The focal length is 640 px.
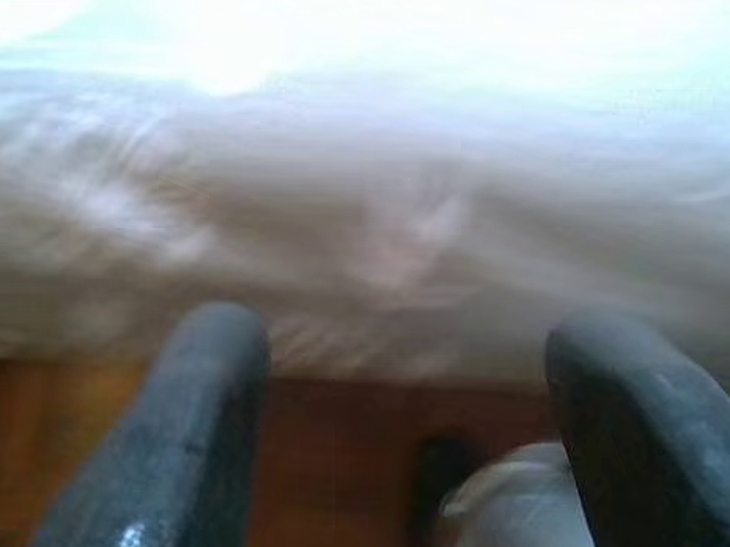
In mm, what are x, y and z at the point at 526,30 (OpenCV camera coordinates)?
(64, -97, 256)

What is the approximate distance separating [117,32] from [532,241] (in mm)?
186

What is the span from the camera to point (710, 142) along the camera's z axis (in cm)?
25.0

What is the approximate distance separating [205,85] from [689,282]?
0.692 ft

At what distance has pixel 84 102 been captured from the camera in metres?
0.251

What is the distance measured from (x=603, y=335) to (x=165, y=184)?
0.205 meters

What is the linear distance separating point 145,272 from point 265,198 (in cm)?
6.2

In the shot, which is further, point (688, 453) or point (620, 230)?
point (620, 230)

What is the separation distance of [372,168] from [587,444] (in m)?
0.177

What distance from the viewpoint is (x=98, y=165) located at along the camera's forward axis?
25.2 cm

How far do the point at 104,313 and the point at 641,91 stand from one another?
250 millimetres

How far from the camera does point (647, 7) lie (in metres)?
0.259

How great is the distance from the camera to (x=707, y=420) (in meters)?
0.066

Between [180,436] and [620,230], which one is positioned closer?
[180,436]

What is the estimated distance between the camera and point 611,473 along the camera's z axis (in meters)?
0.078

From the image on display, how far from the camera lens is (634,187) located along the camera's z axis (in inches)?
9.80

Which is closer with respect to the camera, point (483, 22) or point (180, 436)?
point (180, 436)

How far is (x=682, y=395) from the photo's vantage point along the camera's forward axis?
2.74 inches

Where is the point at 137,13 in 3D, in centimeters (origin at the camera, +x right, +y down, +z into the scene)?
(-9.1, -10.4, 25.7)

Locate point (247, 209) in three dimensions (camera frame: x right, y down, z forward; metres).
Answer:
(-0.047, -0.025, 0.254)

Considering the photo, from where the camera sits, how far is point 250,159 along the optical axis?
25.0 centimetres
